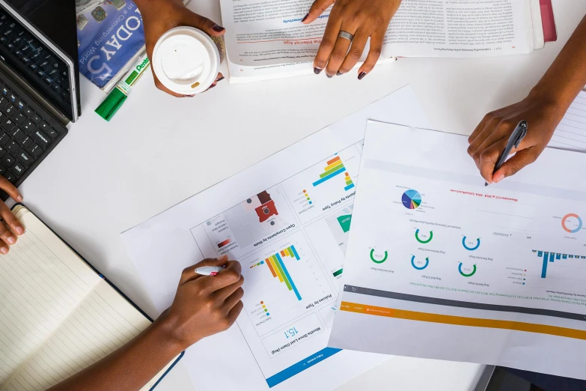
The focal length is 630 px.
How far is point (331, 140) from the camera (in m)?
0.937
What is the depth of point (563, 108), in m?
0.903
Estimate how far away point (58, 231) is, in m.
0.945
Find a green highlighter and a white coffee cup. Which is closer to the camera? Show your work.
Green highlighter: pixel (123, 89), depth ≈ 93.9 cm
White coffee cup: pixel (185, 61), depth ≈ 83.4 cm
Depths: 83.4 < 93.9
Closer to the camera: white coffee cup
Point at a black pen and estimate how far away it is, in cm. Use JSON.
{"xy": [511, 144], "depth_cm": 85.9}
